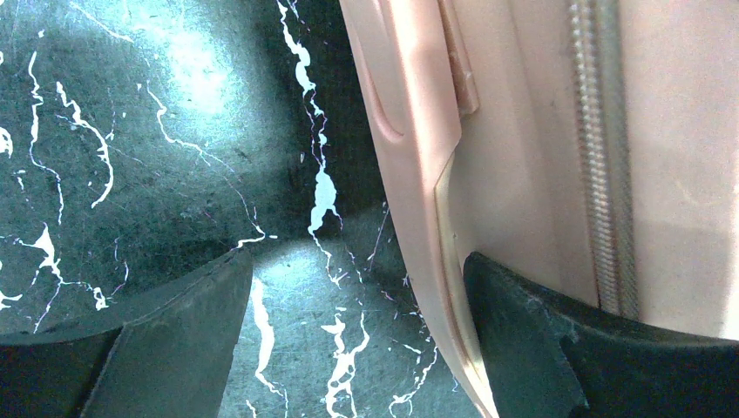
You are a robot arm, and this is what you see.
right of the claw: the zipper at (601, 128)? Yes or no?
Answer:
Yes
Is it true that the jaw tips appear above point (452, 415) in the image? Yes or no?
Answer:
Yes
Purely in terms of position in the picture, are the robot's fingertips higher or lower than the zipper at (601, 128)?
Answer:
Lower
